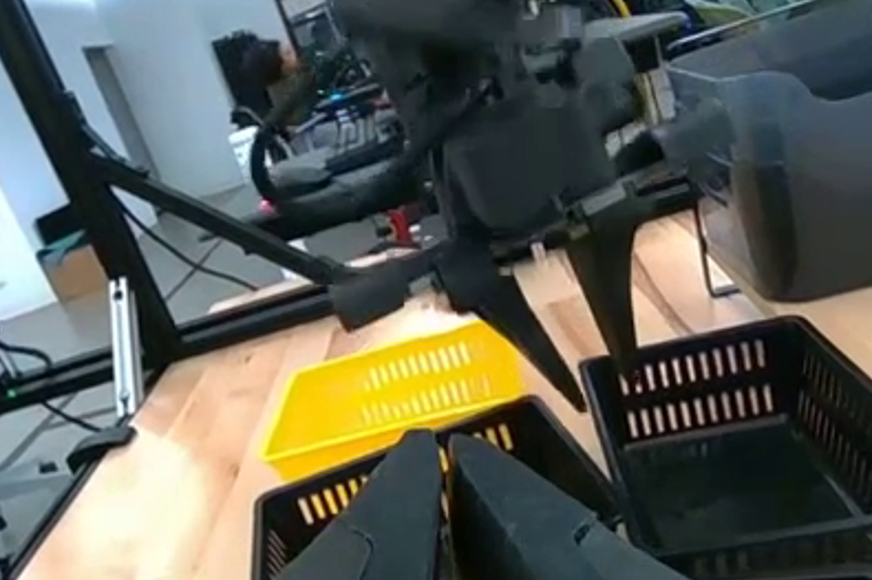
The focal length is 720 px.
> Does the TCP fall short of the yellow basket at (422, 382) after 500 mm along its heading?
Nope.
